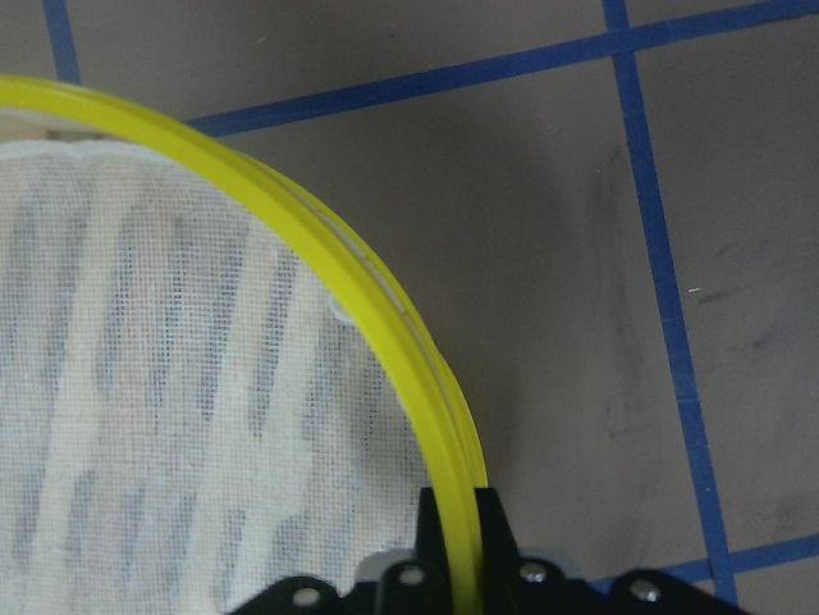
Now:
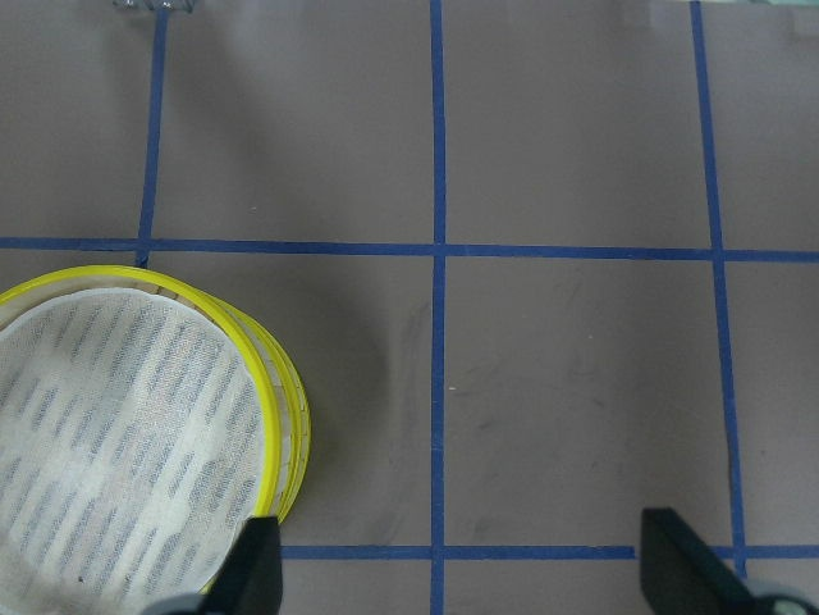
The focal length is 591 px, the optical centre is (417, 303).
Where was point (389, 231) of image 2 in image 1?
[521, 26]
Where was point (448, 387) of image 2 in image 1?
[686, 290]
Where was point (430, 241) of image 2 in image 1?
[600, 29]
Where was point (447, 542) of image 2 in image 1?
[733, 547]
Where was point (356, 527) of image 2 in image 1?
[577, 554]
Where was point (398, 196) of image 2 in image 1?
out of view
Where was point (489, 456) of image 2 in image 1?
[780, 392]
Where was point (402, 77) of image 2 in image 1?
out of view
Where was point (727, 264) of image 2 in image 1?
out of view
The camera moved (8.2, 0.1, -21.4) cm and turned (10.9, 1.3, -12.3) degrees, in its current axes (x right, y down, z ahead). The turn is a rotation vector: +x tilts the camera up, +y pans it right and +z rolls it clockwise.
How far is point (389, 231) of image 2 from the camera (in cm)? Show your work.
Same point in image 1: (521, 26)
Lens distortion: small
With the camera's turn undone = (521, 26) rotated by (-10.9, -1.3, 12.3) degrees = (542, 178)
Parallax in x = 542 - 389 = 153 px
Pixels from centre = 542 - 417 = 125 px
Depth = (focal length * move right - pixels from centre * move ahead) / parallax = (591 * 8.2 - 125 * (-21.4)) / 153 = (4846.2 - (-2675)) / 153 = 7521.2 / 153 = 49.2 cm
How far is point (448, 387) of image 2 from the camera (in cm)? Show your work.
Same point in image 1: (686, 290)
Lens distortion: small
With the camera's turn undone = (686, 290) rotated by (-10.9, -1.3, 12.3) degrees = (660, 460)
Parallax in x = 660 - 448 = 212 px
Pixels from centre = 660 - 417 = 243 px
Depth = (focal length * move right - pixels from centre * move ahead) / parallax = (591 * 8.2 - 243 * (-21.4)) / 212 = (4846.2 - (-5200.2)) / 212 = 10046.4 / 212 = 47.4 cm
